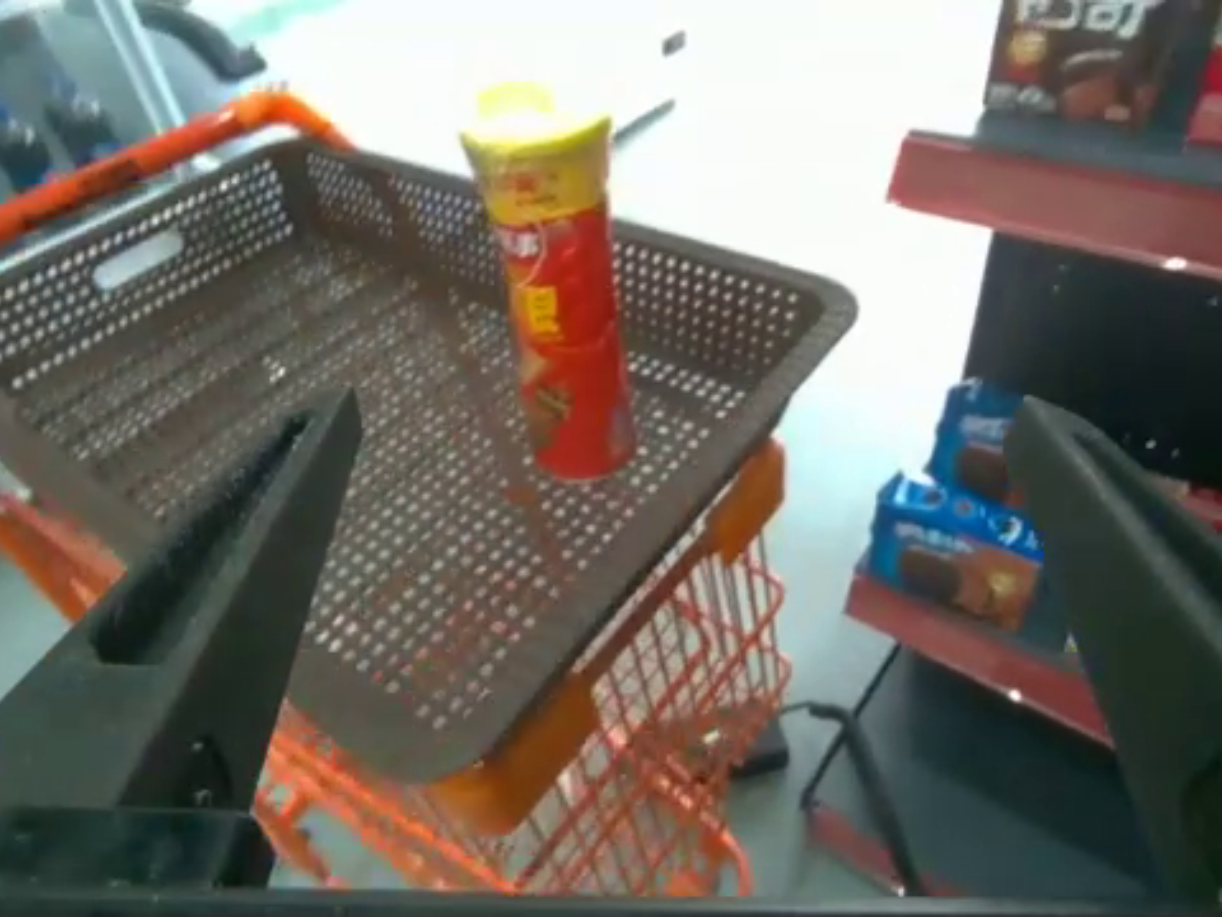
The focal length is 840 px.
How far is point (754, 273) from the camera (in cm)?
49.9
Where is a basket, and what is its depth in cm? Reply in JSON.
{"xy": [324, 294], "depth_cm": 62.7}
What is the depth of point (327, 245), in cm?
66.3
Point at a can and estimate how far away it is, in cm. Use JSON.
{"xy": [533, 143], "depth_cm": 34.3}
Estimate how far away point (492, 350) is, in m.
0.573
